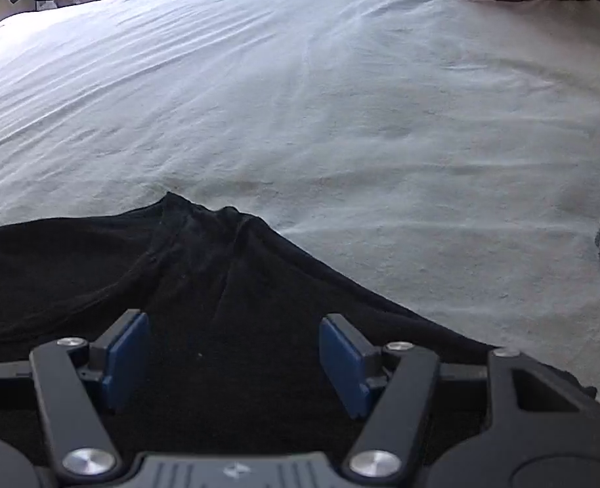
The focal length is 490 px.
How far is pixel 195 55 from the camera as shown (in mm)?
583

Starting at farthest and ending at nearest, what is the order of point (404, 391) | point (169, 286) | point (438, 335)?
1. point (169, 286)
2. point (438, 335)
3. point (404, 391)

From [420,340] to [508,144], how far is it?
170 millimetres

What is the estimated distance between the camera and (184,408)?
18.9 centimetres

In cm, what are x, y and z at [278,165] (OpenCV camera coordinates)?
(-1.5, -5.4, 33.1)

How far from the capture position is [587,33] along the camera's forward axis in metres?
0.426

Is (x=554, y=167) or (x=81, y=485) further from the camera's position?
(x=554, y=167)

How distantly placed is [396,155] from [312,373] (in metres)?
0.169

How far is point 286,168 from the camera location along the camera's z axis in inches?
12.80

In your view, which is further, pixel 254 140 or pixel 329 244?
pixel 254 140

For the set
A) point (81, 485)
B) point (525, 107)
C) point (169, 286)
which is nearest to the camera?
point (81, 485)

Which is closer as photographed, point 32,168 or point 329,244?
point 329,244

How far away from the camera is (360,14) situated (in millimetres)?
602

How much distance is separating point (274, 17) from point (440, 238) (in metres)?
0.541

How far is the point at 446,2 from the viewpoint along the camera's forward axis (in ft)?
1.925

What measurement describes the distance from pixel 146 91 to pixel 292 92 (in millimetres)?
185

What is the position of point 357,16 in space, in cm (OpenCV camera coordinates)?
(8.2, -29.6, 59.0)

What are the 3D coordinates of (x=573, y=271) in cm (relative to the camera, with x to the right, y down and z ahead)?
(13.3, 1.6, 21.0)

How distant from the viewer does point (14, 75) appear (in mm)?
743

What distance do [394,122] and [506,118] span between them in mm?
84

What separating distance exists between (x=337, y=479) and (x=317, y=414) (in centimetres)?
13.2

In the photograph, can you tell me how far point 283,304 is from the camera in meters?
0.225

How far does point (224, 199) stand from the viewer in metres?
0.309
